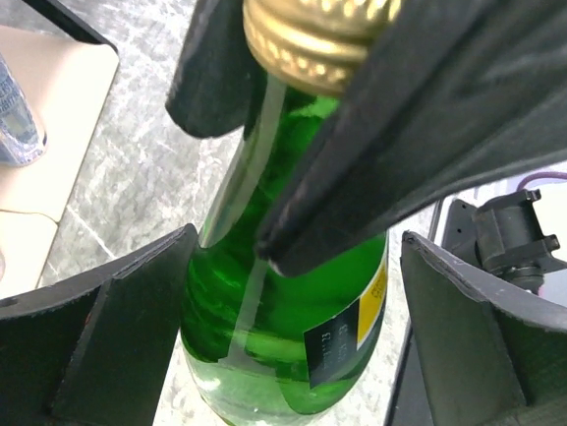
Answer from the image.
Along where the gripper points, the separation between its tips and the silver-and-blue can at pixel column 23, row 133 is 18.0 centimetres.
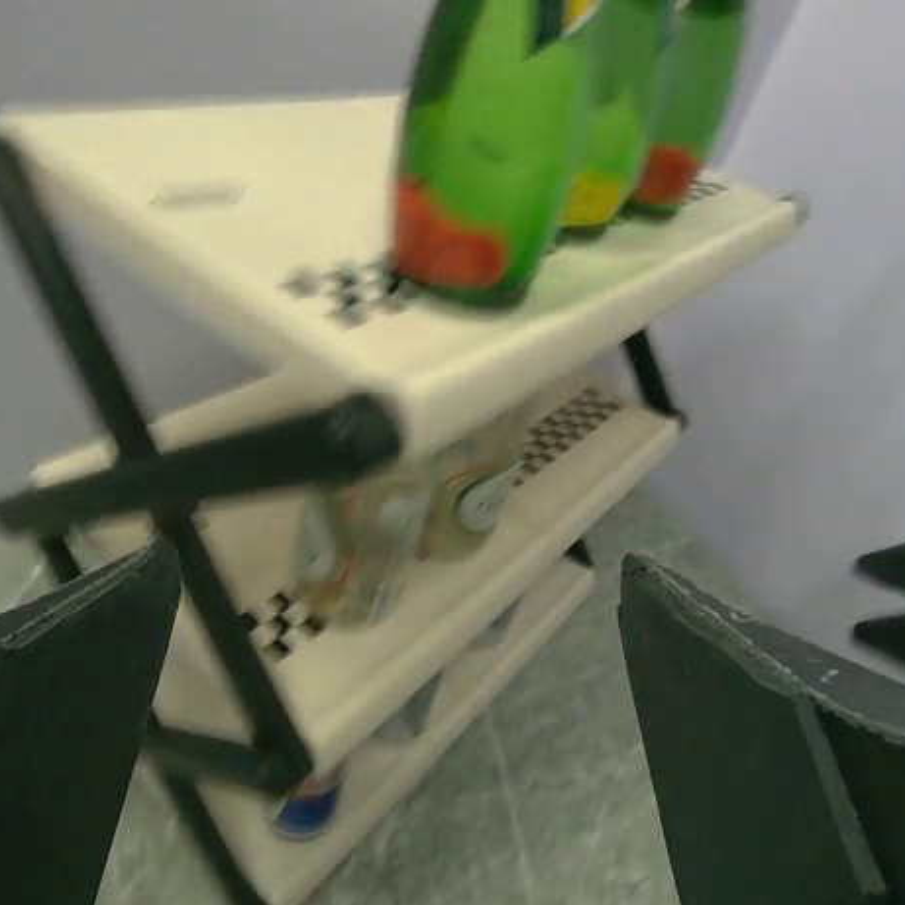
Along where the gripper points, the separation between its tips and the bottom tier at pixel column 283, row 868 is 4.1 centimetres.
